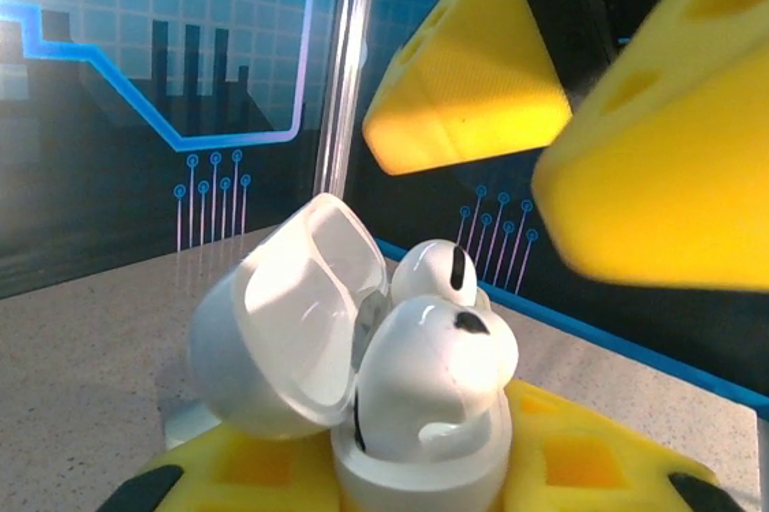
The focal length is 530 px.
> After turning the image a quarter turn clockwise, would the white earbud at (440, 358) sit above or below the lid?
below
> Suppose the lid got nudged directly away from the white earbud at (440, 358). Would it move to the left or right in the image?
left
